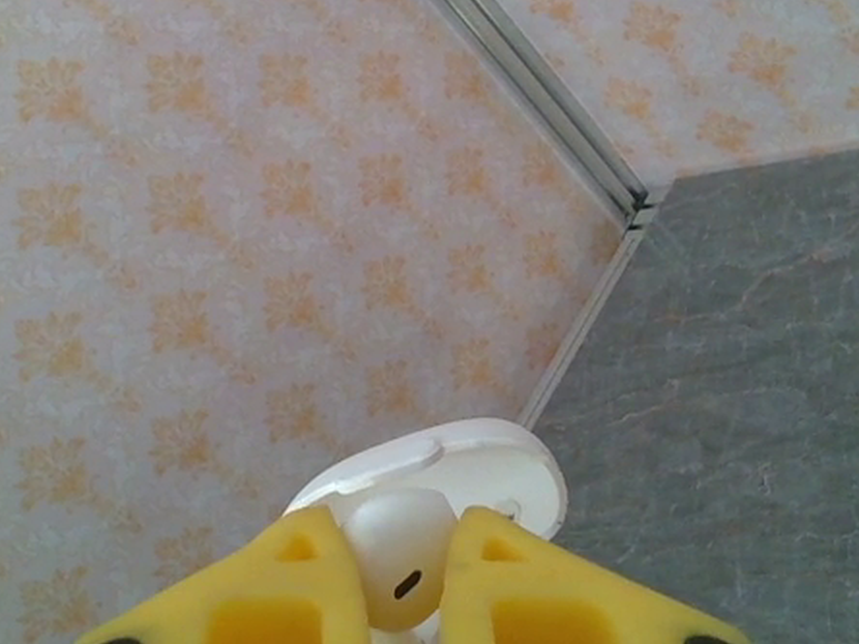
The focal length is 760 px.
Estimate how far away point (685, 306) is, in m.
0.627
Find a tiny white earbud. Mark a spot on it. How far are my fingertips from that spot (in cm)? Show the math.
Where the fingertips would meet: pixel (413, 554), depth ≈ 9.3 cm
Tiny white earbud: pixel (399, 528), depth ≈ 9.0 cm
Ahead = object depth - fingertip depth = 9.0 - 9.3 = -0.3 cm
Right of the fingertips ≈ -0.2 cm
Down from the fingertips ≈ -0.4 cm
Total distance = √(ahead² + right² + down²) = √((-0.3)² + (-0.2)² + (-0.4)²) = 0.5 cm
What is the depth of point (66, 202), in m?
0.561
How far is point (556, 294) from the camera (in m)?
0.801
